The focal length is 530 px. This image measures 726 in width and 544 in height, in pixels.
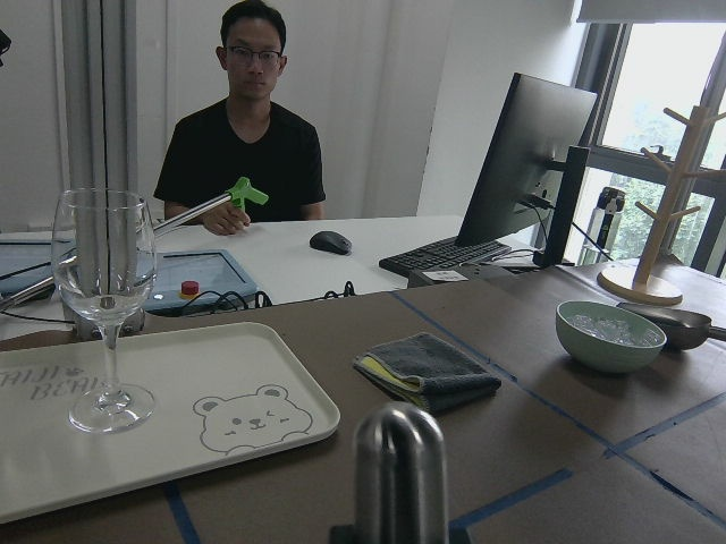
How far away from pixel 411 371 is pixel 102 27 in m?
0.45

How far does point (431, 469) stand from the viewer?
0.433ft

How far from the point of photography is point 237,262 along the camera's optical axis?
106.6 cm

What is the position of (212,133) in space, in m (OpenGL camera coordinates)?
(-0.457, 0.431, -1.600)

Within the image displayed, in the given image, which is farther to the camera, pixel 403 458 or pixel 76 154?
pixel 76 154

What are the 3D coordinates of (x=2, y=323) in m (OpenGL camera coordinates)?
(-0.541, -0.073, -0.788)

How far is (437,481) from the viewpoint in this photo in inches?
5.18

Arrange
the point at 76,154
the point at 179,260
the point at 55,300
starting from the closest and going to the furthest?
the point at 76,154, the point at 55,300, the point at 179,260

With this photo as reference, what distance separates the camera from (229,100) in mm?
1610

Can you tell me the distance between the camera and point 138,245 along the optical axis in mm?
414

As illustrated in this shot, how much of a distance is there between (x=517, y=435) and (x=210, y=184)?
1.33 metres

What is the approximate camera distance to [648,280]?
40.65 inches

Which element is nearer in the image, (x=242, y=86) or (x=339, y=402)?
(x=339, y=402)

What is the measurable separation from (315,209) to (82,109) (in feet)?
4.09

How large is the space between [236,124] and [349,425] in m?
1.32

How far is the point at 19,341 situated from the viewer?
55.5 cm

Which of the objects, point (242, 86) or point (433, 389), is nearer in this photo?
point (433, 389)

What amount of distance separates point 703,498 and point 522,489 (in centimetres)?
17.3

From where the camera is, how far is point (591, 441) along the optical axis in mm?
532

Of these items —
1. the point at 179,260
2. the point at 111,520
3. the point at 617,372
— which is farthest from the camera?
the point at 179,260

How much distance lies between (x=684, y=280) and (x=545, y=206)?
1.064 ft

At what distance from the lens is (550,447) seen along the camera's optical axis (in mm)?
515

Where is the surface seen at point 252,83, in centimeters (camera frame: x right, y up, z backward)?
(-32.3, 55.8, -153.3)
